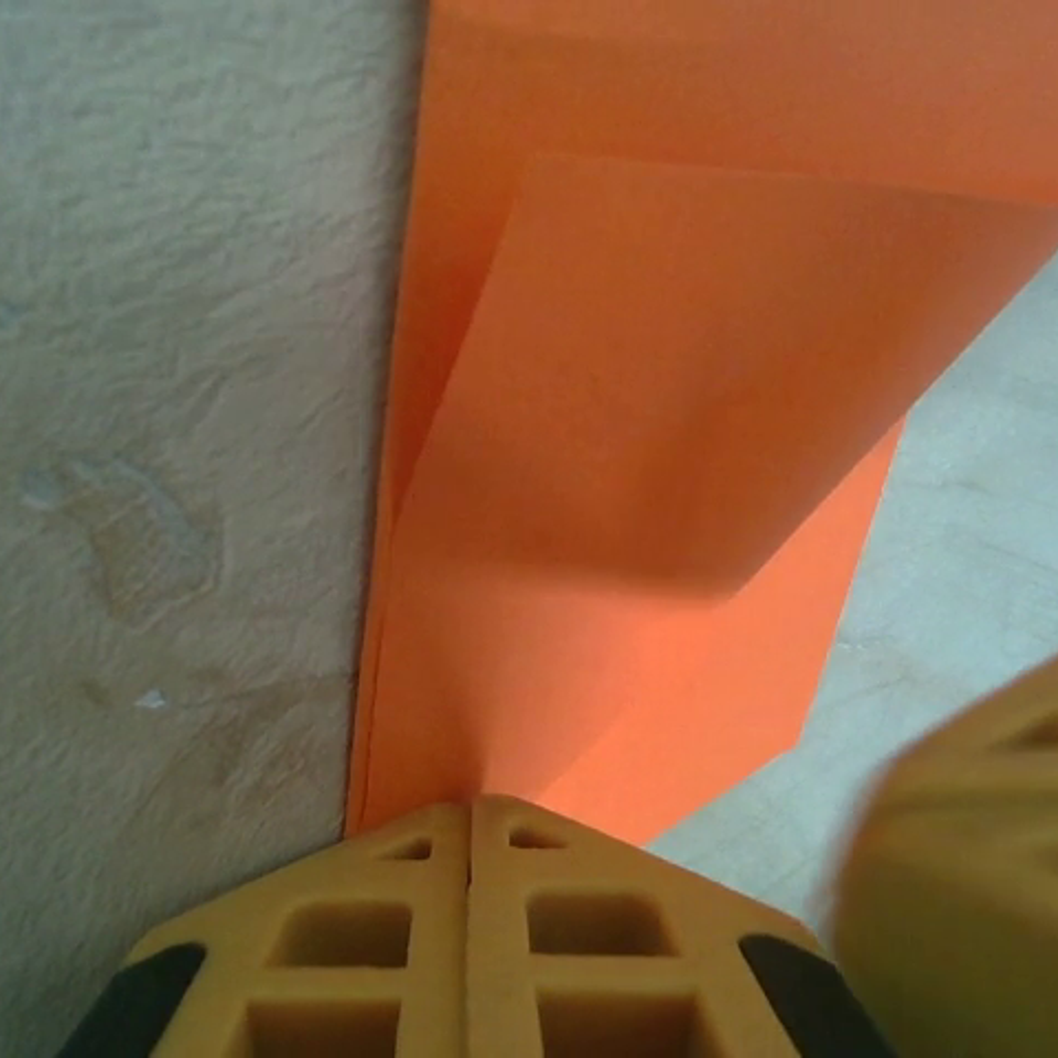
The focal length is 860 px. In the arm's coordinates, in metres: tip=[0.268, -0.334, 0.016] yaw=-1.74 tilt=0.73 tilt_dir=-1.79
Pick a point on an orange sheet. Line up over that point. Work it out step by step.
Orange sheet: at (713, 230)
Where the gripper would land: (458, 832)
Offset right in the picture ≈ 0.027 m
Offset up in the picture ≈ 0.061 m
Picture right, in the arm's axes = (cos(yaw), sin(yaw)) = (cos(-1.74), sin(-1.74)) = (-0.168, -0.986)
Picture up, in the arm's axes = (-sin(yaw), cos(yaw)) = (0.986, -0.168)
Move = offset right × picture right + offset up × picture up = 0.027 × (-0.168, -0.986) + 0.061 × (0.986, -0.168) = (0.056, -0.037) m
New position = tip + move = (0.268, -0.334) + (0.056, -0.037) = (0.324, -0.371) m
Length of the move = √(0.056² + (-0.037)²) = 0.067 m
Lined up before moving (within 0.02 m)? 0.067 ≥ 0.02, so no
